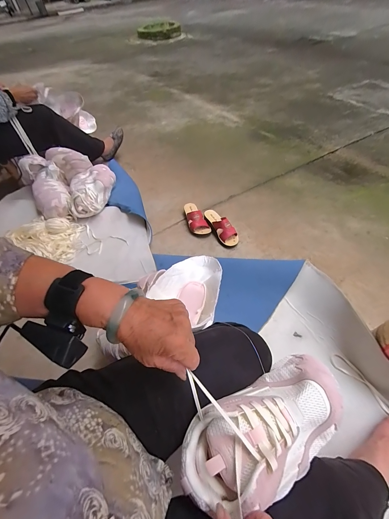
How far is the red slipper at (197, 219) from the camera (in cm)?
115.5
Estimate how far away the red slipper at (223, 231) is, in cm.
110.7
